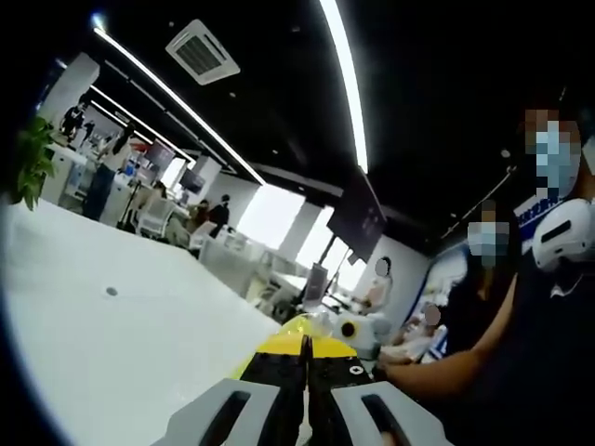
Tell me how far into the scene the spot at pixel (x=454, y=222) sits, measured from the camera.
9.7 ft
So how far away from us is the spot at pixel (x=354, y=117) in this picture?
5.3 ft
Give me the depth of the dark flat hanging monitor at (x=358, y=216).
3.4 ft
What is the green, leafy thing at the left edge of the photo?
It is a plant.
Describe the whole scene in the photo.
A tilted wide-angle view shows a gripper over a broad white surface, with people close by on the right. Behind them are desks, seated and standing people, and bright windows. Long strip lights and a square vent are set against a dark ceiling.
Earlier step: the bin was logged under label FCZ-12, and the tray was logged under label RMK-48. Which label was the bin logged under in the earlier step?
The bin was logged under label FCZ-12.
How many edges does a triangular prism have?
Nine edges
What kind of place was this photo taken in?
An open-plan office
